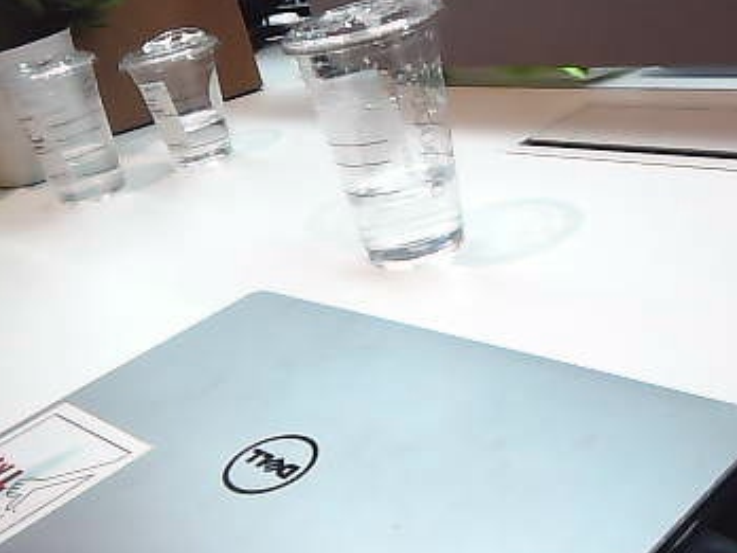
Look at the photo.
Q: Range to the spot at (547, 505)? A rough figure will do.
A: 33 centimeters.
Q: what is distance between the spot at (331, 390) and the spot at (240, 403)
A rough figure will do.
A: 5 centimeters.
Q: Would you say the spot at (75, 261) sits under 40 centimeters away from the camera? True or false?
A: False.
